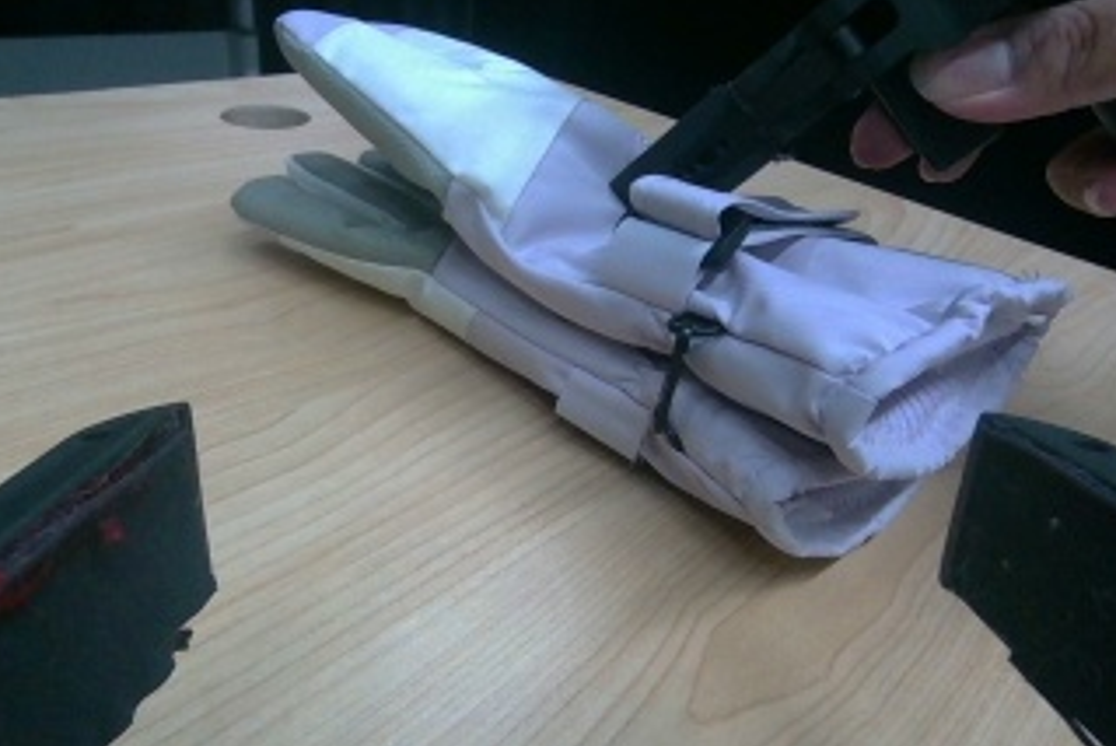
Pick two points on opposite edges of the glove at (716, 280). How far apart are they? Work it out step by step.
Real size ≈ 19.0 cm
Endpoints: (370, 139), (1005, 398)
Size in the image = √((1005 − 370)² + (398 − 139)²) = 686 px
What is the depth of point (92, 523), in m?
0.07
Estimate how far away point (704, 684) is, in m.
0.15
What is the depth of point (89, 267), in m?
0.27
